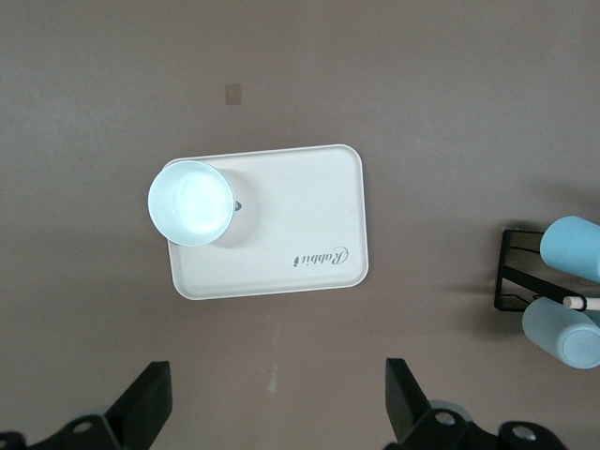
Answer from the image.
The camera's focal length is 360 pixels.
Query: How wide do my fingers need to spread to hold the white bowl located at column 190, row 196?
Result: About 0.119 m
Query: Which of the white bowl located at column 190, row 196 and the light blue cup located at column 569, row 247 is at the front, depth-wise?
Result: The light blue cup
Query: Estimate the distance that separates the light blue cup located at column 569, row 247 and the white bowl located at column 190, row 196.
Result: About 0.511 m
